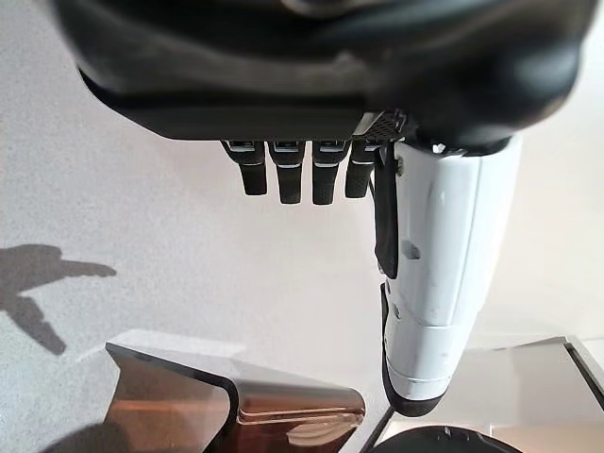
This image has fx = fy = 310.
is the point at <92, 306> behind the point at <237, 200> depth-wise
nope

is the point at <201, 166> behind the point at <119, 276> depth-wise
yep

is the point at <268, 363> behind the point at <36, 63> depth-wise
yep

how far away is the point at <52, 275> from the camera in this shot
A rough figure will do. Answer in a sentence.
It's roughly 43 cm from the lens.

